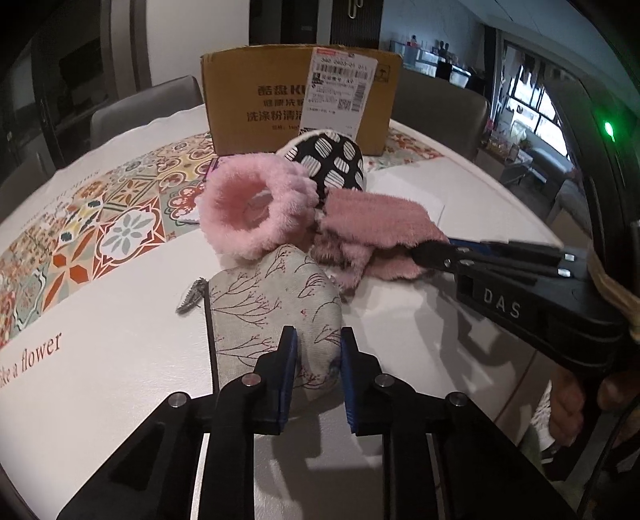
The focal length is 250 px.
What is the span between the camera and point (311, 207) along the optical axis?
0.157 metres

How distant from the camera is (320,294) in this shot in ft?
0.420

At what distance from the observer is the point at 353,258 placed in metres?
0.154

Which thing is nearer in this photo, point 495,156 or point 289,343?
point 289,343

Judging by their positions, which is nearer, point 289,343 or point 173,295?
point 289,343

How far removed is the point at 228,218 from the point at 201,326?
0.073m

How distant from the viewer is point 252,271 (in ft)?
0.514

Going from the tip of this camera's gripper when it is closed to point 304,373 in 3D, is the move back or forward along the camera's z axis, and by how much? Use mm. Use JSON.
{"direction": "back", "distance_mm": 19}

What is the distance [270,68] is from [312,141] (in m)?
0.122

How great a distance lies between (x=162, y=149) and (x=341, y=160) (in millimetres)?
337

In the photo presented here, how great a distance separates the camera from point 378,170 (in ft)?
0.928

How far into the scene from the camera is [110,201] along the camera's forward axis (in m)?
0.234

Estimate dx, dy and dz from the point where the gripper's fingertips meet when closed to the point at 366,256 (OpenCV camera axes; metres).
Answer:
(0.032, -0.045, 0.024)

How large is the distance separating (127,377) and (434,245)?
220 millimetres

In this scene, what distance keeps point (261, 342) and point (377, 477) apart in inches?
3.98

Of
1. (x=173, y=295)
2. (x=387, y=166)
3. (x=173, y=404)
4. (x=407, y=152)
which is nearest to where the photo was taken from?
(x=173, y=404)

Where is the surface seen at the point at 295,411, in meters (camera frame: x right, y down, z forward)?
(-0.011, 0.075, 0.117)

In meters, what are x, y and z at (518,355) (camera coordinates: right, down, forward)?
(0.159, 0.066, 0.138)

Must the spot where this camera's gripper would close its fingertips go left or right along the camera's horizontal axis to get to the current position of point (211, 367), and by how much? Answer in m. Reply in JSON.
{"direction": "left", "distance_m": 0.062}

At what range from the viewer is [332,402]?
12.3 centimetres

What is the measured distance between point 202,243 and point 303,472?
0.183 m

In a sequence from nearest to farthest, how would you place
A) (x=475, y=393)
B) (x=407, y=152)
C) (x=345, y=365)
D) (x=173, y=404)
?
(x=173, y=404)
(x=345, y=365)
(x=475, y=393)
(x=407, y=152)

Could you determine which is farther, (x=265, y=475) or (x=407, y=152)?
(x=407, y=152)

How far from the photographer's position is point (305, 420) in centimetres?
11.6

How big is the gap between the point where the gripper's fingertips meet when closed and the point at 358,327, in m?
0.035

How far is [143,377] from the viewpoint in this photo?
0.388 ft

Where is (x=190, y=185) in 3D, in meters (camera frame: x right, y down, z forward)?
(-0.147, -0.101, 0.248)
